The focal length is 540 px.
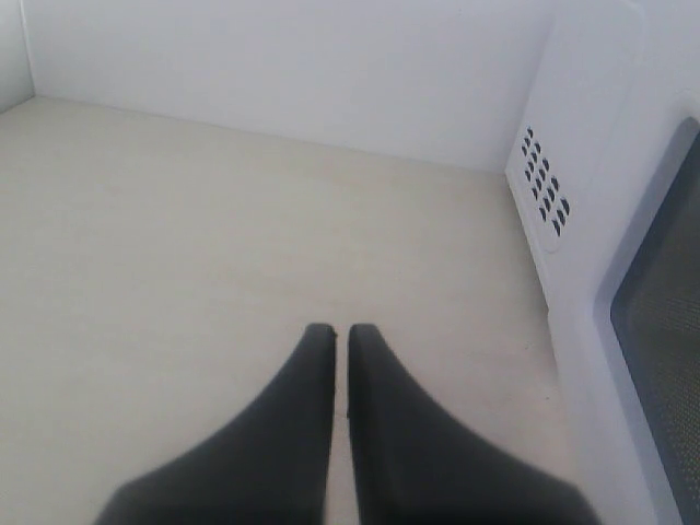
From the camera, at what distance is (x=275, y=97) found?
2.179ft

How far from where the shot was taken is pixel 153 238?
0.477 meters

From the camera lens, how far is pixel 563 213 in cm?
42.6

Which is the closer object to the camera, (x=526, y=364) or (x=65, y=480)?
(x=65, y=480)

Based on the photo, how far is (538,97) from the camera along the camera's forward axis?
58.3 centimetres

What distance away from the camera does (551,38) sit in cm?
57.3

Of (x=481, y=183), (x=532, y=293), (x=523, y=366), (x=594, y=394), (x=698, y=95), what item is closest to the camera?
(x=698, y=95)

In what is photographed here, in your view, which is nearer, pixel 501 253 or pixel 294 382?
pixel 294 382

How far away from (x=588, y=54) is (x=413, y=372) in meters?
0.292

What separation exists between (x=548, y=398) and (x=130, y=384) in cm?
27.7

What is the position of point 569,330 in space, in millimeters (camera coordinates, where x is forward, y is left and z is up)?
(376, -154, -64)

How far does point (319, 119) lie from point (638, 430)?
0.500 metres

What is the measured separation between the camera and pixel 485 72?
611mm

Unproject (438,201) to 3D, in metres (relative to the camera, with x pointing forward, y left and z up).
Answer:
(0.603, -0.101, 0.041)

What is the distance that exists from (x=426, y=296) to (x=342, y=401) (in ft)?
1.159

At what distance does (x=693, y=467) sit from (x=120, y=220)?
0.456 meters

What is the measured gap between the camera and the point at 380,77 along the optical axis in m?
0.630

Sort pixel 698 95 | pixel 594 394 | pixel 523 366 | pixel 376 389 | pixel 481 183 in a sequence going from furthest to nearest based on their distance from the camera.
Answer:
pixel 481 183
pixel 523 366
pixel 594 394
pixel 698 95
pixel 376 389

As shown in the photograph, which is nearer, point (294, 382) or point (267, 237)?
point (294, 382)

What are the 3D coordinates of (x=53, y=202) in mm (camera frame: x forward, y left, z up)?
(506, 274, 33)

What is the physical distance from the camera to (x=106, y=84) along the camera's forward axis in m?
0.688

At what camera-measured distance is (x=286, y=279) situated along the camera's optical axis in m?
0.450

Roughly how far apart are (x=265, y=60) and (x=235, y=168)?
139 mm
